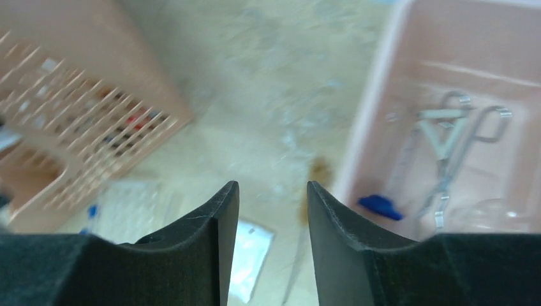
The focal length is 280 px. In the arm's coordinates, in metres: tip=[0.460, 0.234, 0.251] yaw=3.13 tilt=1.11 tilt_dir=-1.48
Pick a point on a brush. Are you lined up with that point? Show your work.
Brush: pixel (318, 171)
Where the gripper would land, going straight down: (309, 203)
Gap right in the image: about 0.013 m
Gap up in the image: about 0.043 m
Image right, in the arm's axes = (cos(yaw), sin(yaw)) = (cos(3.13), sin(3.13)) = (-1.000, 0.012)
Image up, in the arm's axes = (-sin(yaw), cos(yaw)) = (-0.012, -1.000)
Move = gap right * image right + gap up * image up = 0.013 * (-1.000, 0.012) + 0.043 * (-0.012, -1.000) = (-0.014, -0.043) m
Goal = tip + move = (0.460, 0.234) + (-0.014, -0.043) = (0.446, 0.191) m
Distance to move = sqrt((-0.014)^2 + (-0.043)^2) = 0.045 m
Lined up (within 0.02 m)? 0.045 >= 0.02, so no
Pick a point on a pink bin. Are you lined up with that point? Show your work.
Pink bin: pixel (460, 44)
Where the gripper would land, going straight down: (309, 203)
Gap right in the image: about 0.171 m
Gap up in the image: about 0.162 m
Image right, in the arm's axes = (cos(yaw), sin(yaw)) = (cos(3.13), sin(3.13)) = (-1.000, 0.012)
Image up, in the arm's axes = (-sin(yaw), cos(yaw)) = (-0.012, -1.000)
Move = gap right * image right + gap up * image up = 0.171 * (-1.000, 0.012) + 0.162 * (-0.012, -1.000) = (-0.173, -0.160) m
Goal = tip + move = (0.460, 0.234) + (-0.173, -0.160) = (0.287, 0.074) m
Distance to move = sqrt((-0.173)^2 + (-0.160)^2) = 0.236 m
Lined up (within 0.02 m)? 0.236 >= 0.02, so no
